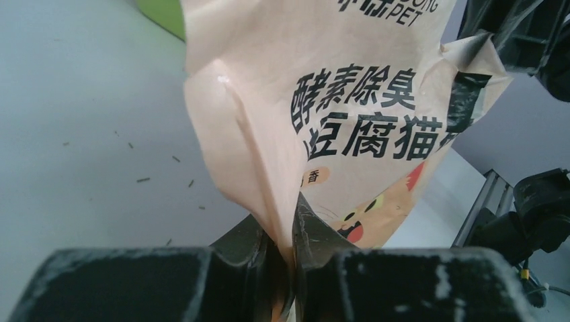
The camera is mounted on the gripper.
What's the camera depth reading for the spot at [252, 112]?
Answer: Somewhere near 0.073 m.
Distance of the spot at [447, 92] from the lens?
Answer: Around 0.169 m.
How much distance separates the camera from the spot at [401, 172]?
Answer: Maybe 0.177 m.
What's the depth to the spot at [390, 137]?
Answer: It's about 0.161 m away.
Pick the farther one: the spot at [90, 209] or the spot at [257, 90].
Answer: It would be the spot at [90, 209].
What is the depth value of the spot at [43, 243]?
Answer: Depth: 0.219 m.
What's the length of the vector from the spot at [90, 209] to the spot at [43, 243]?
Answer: That's roughly 0.040 m.
